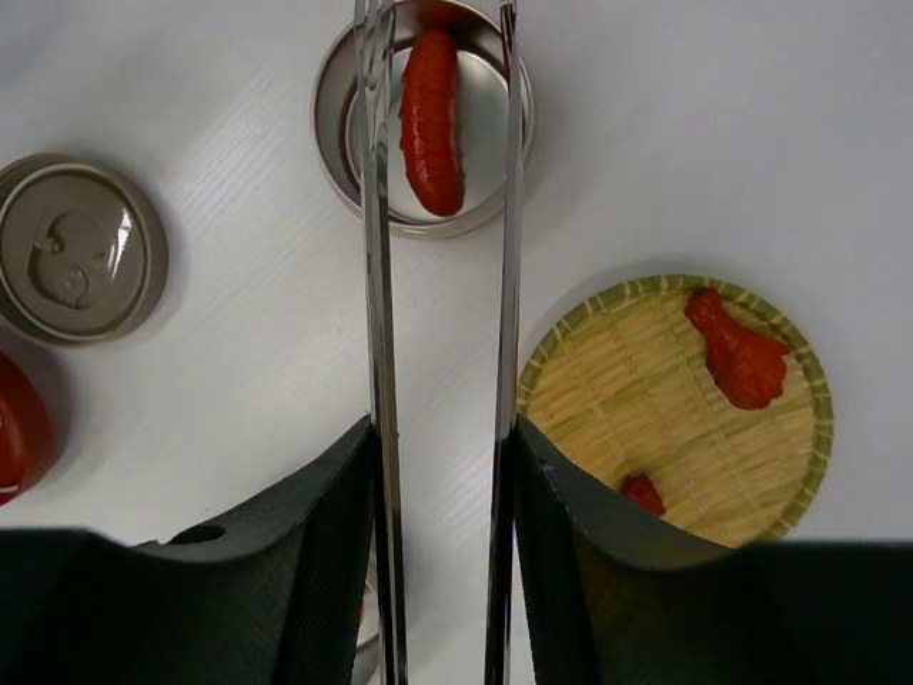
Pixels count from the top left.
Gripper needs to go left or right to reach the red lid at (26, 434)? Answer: left
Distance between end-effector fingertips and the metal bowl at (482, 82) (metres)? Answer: 0.231
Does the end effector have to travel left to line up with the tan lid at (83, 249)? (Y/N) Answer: Y
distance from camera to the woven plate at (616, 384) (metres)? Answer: 0.322
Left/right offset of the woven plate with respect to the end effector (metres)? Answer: right 0.097
